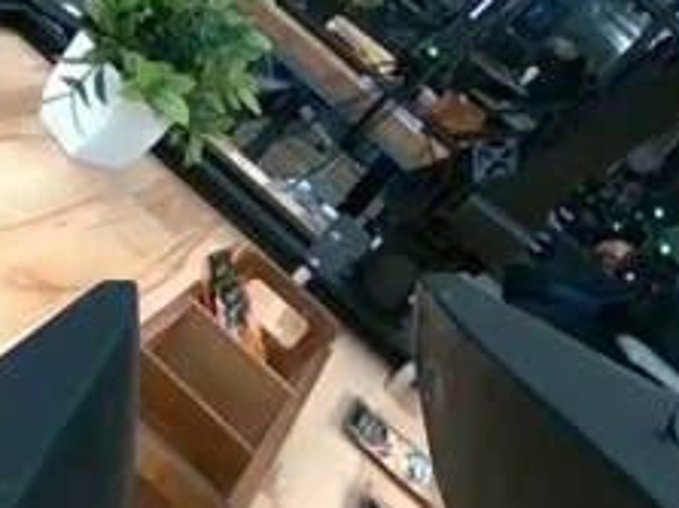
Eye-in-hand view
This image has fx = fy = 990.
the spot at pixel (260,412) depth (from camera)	19 inches.
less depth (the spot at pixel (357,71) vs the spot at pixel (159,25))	The spot at pixel (159,25).
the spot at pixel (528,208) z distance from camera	28 inches.
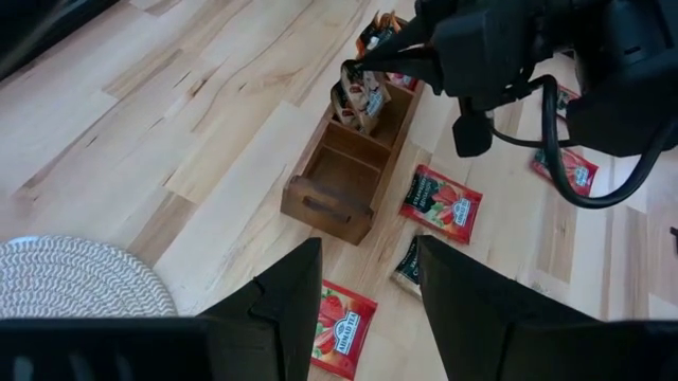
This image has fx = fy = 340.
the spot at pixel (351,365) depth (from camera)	11 inches.
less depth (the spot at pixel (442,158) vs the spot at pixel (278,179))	The spot at pixel (278,179).
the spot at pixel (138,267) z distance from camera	10 inches.
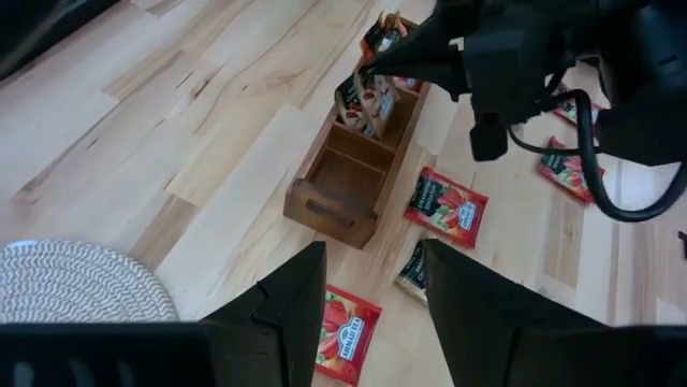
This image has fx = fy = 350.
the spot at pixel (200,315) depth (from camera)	11 inches.
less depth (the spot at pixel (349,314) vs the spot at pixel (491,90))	The spot at pixel (491,90).
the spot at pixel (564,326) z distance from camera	2 inches.
